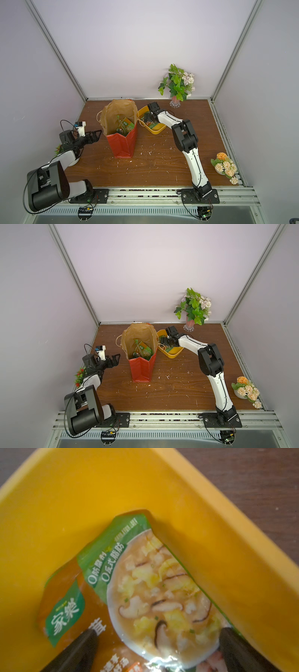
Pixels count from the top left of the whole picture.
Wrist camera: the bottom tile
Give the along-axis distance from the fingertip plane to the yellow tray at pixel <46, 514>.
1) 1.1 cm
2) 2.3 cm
2)
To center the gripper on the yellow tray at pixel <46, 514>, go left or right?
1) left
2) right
1)
